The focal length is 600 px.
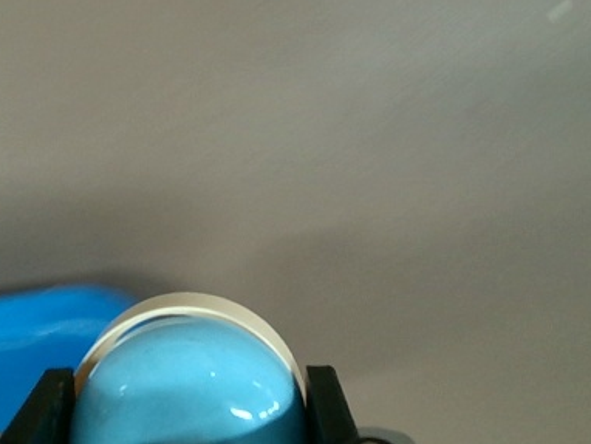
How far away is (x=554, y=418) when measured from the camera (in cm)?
28.3

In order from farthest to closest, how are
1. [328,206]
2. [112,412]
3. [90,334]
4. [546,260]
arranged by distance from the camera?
[546,260] > [328,206] > [90,334] > [112,412]

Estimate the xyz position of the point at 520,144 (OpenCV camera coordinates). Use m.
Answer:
(0.096, -0.034, 0.266)

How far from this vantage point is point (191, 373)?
0.134 metres

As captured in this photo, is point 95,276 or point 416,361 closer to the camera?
point 95,276

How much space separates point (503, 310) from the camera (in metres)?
0.273

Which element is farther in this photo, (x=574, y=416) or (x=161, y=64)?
(x=574, y=416)

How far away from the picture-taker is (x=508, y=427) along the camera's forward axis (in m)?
0.280

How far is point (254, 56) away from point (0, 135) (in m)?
0.108

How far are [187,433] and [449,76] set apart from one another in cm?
18.8

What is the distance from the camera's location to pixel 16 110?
0.745 feet

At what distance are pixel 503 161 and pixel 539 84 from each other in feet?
0.120

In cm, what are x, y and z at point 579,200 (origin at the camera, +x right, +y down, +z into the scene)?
(12.2, -1.0, 27.4)

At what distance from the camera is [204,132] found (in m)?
0.242

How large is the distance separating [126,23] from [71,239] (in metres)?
0.090

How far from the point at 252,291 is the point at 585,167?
0.154 m

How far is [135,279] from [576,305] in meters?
0.191

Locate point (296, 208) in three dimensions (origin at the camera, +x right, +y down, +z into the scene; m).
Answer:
(0.000, -0.006, 0.252)

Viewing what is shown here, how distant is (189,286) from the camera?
0.248 m

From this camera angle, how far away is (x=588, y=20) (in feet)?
0.872

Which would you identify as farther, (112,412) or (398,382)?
(398,382)

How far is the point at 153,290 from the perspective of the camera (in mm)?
246

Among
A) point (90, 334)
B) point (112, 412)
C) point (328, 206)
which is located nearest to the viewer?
point (112, 412)
